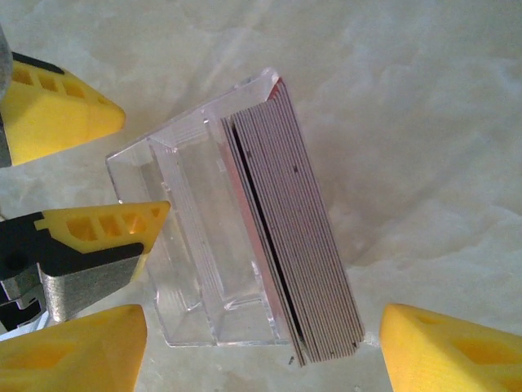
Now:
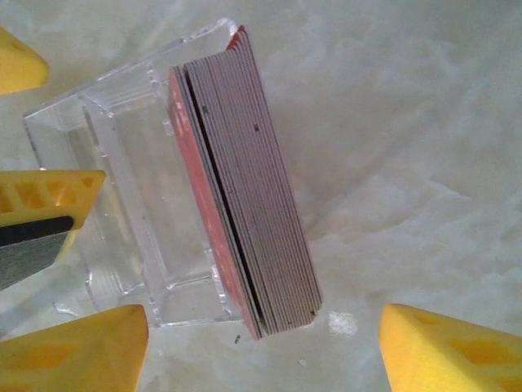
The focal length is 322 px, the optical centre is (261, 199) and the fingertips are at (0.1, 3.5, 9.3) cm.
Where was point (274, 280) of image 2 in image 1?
[315, 311]
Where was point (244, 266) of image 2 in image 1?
[286, 296]
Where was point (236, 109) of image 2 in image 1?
[277, 152]
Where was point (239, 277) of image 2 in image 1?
[282, 305]
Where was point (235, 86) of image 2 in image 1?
[275, 133]
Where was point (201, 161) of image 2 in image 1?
[246, 200]
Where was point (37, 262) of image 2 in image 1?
[116, 282]
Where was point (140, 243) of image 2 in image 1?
[199, 266]
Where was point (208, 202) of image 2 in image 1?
[254, 236]
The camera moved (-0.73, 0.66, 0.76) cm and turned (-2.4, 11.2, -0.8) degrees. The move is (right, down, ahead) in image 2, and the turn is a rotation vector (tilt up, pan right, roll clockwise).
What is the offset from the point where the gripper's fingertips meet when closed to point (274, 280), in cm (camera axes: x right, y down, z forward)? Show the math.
Same point in image 1: (315, 311)
Lens distortion: small
With the camera's turn undone = (315, 311) rotated by (2.4, -11.2, 0.8) degrees = (250, 295)
Shift in x = 250 − 274 = -24 px
Pixels from centre = 250 − 261 = -11 px
Depth = (focal length × move right − pixels from centre × move ahead) / shift = (322 × (-0.73) − (-11) × 0.76) / (-24) = (-235.06 − (-8.36)) / (-24) = -226.7 / (-24) = 9.4 cm
Right of the camera = (x − centre x) × depth / focal length = (274 − 261) × 9.4 / 322 = 0.4 cm
Down from the camera = (y − centre y) × depth / focal length = (280 − 199) × 9.4 / 322 = 2.4 cm
From the fingertips = (right, down, depth) − fingertips = (0.4, 2.4, 9.4) − (0.1, 3.5, 9.3) = (0.3, -1.1, 0.1) cm
Would the fingertips close on that exact spot? maybe
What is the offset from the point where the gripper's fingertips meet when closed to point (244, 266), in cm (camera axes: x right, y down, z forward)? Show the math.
Same point in image 1: (286, 296)
Lens distortion: small
With the camera's turn undone = (286, 296) rotated by (2.4, -11.2, 0.8) degrees = (222, 282)
Shift in x = 222 − 244 = -22 px
Pixels from centre = 222 − 261 = -39 px
Depth = (focal length × move right − pixels from centre × move ahead) / shift = (322 × (-0.73) − (-39) × 0.76) / (-22) = (-235.06 − (-29.64)) / (-22) = -205.42 / (-22) = 9.3 cm
Right of the camera = (x − centre x) × depth / focal length = (244 − 261) × 9.3 / 322 = -0.5 cm
Down from the camera = (y − centre y) × depth / focal length = (266 − 199) × 9.3 / 322 = 1.9 cm
From the fingertips = (right, down, depth) − fingertips = (-0.5, 1.9, 9.3) − (0.1, 3.5, 9.3) = (-0.6, -1.6, 0.0) cm
Would the fingertips close on that exact spot? maybe
